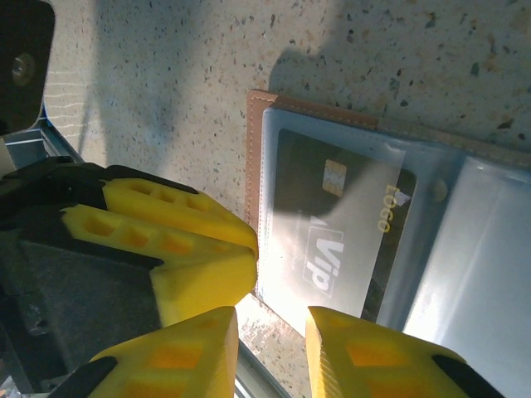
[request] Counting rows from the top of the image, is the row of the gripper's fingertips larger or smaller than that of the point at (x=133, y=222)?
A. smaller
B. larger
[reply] B
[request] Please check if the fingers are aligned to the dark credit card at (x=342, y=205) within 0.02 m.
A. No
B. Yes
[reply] A
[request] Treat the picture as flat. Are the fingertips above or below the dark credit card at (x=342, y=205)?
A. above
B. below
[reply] B
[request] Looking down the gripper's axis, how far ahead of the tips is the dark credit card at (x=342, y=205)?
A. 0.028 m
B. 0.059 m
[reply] A
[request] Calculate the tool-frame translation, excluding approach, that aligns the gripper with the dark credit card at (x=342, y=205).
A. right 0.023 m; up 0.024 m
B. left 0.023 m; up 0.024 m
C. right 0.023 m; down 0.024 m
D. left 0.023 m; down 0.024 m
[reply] A
